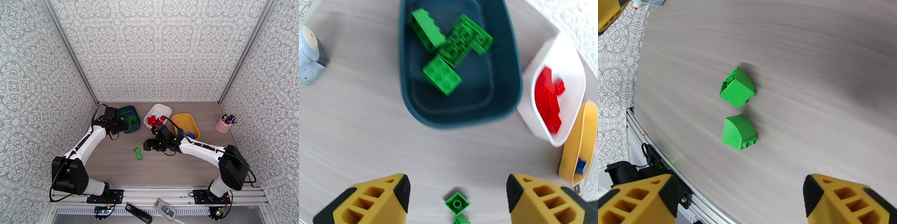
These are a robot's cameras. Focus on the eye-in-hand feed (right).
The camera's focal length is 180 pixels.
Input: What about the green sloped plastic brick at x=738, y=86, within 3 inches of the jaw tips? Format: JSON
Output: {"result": false}
